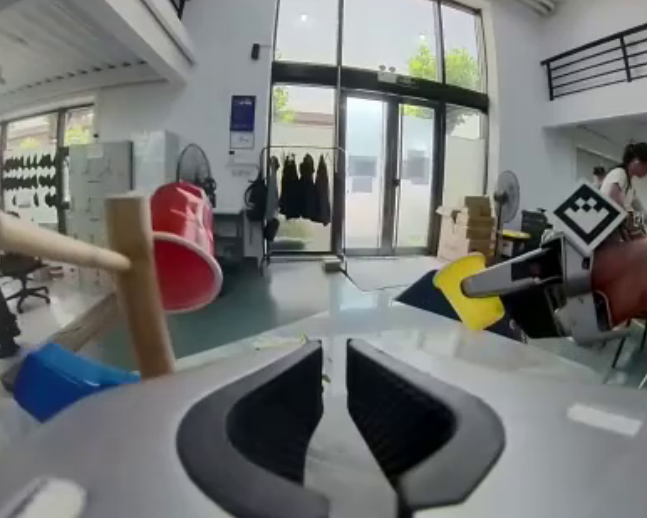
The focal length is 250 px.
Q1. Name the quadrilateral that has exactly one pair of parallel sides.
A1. A trapezoid (or trapezium)

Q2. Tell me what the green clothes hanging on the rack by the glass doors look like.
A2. The clothes hanging on the rack are mostly dark, close to black, rather than green.

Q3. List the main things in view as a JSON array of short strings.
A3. ["gripper fingers", "grey surface", "red cup", "wooden stand", "blue object", "yellow object", "mechanical arm part", "black-and-white marker", "clothes rack", "glass doors", "fans", "cardboard boxes", "person", "railing"]

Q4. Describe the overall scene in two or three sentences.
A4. A pair of dark gripper fingers points out over a shiny grey surface in a bright, high-ceilinged room. Colourful objects and a wooden stand sit to the left, while a mechanical arm part with a black-and-white marker reaches in from the right. Behind them are tall glass doors, a rack of clothes, fans and stacked cardboard boxes.

Q5. Depth to the red cup at <190, 267>, please. [feet]
A5. 0.5 feet

